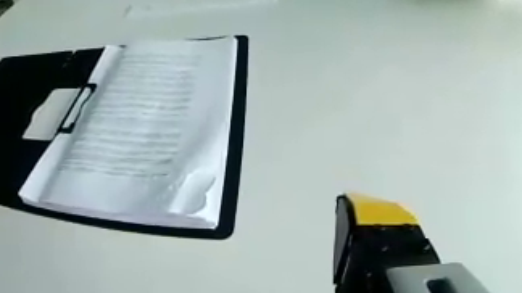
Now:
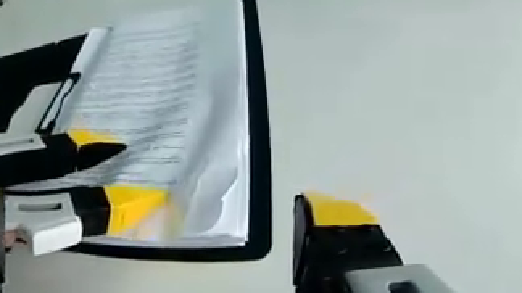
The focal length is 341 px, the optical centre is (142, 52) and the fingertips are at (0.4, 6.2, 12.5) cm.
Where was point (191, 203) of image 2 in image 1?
[177, 194]
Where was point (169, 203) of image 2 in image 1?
[160, 193]
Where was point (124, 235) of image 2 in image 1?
[123, 214]
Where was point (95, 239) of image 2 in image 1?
[99, 214]
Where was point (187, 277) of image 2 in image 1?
[167, 247]
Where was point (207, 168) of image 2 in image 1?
[193, 171]
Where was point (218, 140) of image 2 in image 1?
[204, 151]
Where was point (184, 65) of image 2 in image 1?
[183, 89]
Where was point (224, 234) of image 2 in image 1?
[201, 219]
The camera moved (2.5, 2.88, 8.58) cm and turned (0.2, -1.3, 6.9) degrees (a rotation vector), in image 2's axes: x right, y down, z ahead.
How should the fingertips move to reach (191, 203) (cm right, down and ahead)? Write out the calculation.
In image 1: (177, 194)
Lens distortion: too large to triangulate
Estimated depth ≈ 20.0 cm
Right of the camera ≈ 3.1 cm
Down from the camera ≈ 9.6 cm
From the fingertips = (right, down, depth) - fingertips = (3.1, 9.6, 20.0) - (0.4, 6.2, 12.5) = (2.7, 3.4, 7.5) cm
Between the fingers? no
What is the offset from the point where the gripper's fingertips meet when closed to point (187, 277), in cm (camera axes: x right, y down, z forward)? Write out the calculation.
In image 1: (167, 247)
Lens distortion: too large to triangulate
Estimated depth ≈ 17.2 cm
Right of the camera ≈ 2.7 cm
Down from the camera ≈ 13.6 cm
From the fingertips = (right, down, depth) - fingertips = (2.7, 13.6, 17.2) - (0.4, 6.2, 12.5) = (2.3, 7.4, 4.7) cm
Between the fingers? no
